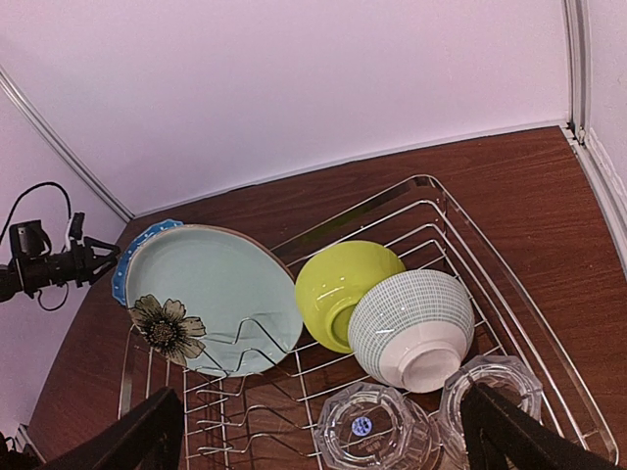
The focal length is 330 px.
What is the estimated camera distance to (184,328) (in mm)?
349

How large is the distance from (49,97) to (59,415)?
0.789 m

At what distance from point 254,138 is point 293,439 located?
1.731ft

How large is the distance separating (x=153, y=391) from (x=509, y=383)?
48.4cm

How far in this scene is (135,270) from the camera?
302 mm

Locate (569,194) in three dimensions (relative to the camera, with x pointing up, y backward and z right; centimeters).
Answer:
(4.9, -33.7, 32.0)

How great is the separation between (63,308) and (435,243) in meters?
0.912

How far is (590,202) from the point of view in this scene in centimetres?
31.5

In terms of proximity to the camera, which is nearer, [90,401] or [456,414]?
[456,414]

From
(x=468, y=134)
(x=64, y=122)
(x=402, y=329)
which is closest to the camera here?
(x=402, y=329)

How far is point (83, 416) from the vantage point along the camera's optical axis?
0.456m

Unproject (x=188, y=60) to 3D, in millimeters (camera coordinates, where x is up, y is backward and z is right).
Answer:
(316, -520, -237)

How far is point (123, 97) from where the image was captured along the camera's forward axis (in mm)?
605

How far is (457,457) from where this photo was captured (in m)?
0.157

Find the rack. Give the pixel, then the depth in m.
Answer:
(446,211), 0.413 m

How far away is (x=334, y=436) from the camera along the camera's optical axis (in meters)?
0.193

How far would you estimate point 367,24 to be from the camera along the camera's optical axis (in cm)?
41.9

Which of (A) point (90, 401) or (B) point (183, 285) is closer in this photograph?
(B) point (183, 285)
